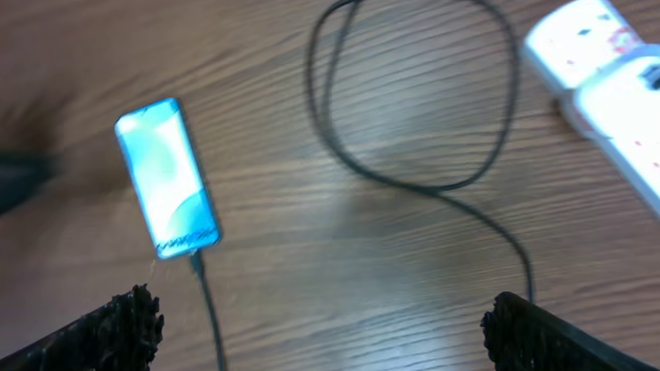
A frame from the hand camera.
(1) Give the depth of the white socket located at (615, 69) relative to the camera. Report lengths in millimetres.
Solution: 246mm.
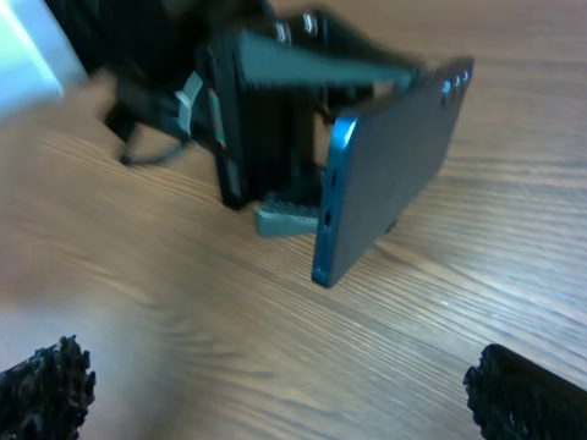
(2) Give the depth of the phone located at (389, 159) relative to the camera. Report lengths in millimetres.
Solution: 164mm.
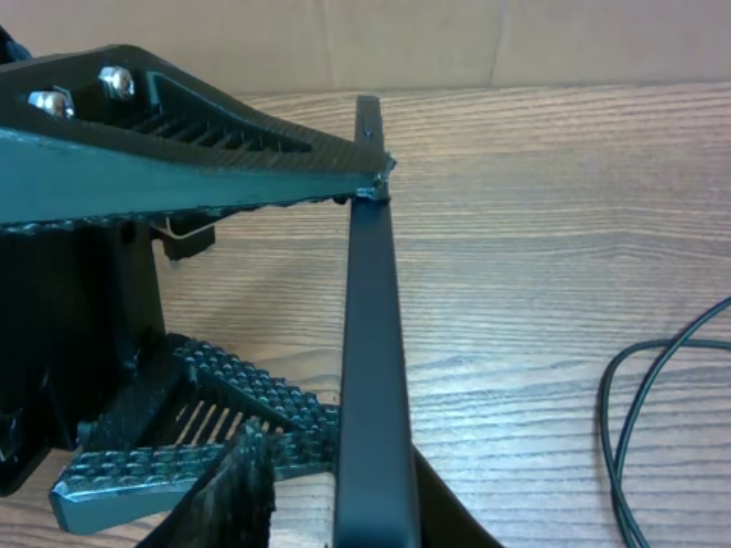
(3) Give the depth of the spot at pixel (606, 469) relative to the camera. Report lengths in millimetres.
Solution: 315mm.
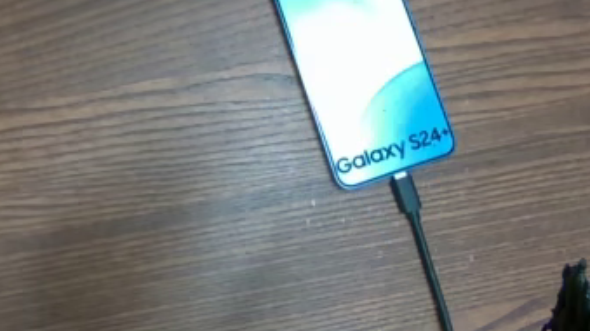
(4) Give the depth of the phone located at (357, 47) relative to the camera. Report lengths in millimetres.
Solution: 331mm.
